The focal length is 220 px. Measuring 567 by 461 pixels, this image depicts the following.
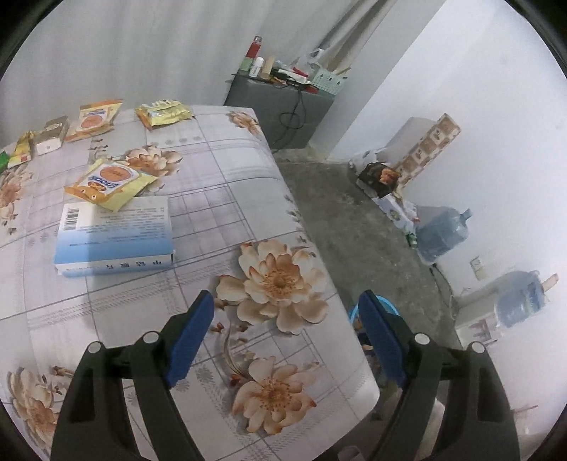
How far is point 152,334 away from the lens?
6.8 centimetres

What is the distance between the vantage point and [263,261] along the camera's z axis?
0.242 m

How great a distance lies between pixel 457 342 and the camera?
40.81 inches

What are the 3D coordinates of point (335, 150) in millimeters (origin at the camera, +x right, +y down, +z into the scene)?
(338, -573, 1312)

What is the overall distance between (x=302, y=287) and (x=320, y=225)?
31.40 inches

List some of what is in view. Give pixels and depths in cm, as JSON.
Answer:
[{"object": "table", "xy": [220, 199], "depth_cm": 26.5}, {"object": "box", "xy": [113, 238], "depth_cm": 15.2}]

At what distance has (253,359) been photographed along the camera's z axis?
182 millimetres

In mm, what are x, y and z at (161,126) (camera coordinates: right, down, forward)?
(-209, -192, 293)

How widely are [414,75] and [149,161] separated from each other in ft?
4.776

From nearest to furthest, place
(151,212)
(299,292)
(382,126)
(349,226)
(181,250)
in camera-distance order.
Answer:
(151,212), (181,250), (299,292), (349,226), (382,126)

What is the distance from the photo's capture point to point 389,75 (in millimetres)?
836

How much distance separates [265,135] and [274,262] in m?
0.981

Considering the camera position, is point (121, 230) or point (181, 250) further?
point (181, 250)

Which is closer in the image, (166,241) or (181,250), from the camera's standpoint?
(166,241)

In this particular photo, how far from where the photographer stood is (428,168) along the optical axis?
4.081 ft

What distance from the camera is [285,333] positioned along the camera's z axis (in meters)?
0.208

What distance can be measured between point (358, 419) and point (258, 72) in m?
1.180

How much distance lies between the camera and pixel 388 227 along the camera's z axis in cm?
128.1
